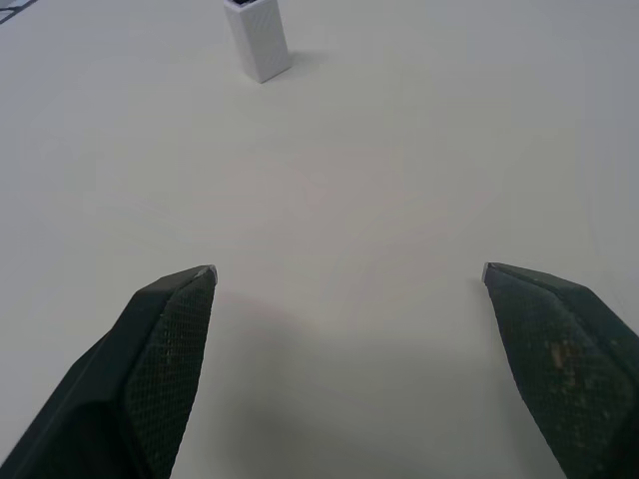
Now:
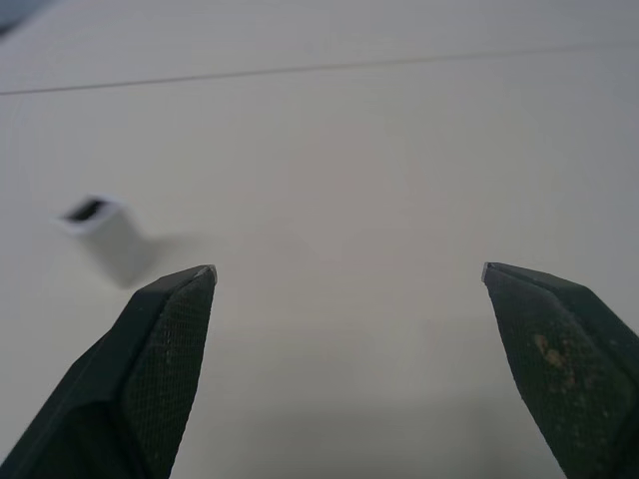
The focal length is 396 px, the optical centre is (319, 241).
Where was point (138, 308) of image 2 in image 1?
on the gripper
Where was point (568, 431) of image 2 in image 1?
on the gripper
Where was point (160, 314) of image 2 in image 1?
on the gripper
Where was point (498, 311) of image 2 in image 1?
on the gripper
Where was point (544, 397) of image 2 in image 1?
on the gripper
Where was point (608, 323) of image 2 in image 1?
on the gripper
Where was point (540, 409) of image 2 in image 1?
on the gripper
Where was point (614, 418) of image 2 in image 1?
on the gripper
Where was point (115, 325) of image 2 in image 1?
on the gripper
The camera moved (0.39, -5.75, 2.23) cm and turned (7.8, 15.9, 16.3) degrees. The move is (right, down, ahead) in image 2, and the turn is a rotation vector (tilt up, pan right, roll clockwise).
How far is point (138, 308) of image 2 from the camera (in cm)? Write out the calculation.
Match in image 1: it moves with the camera, so can't triangulate
Depth ≈ 7.1 cm
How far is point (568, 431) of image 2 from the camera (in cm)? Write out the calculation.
Match in image 1: it moves with the camera, so can't triangulate
Depth ≈ 6.8 cm
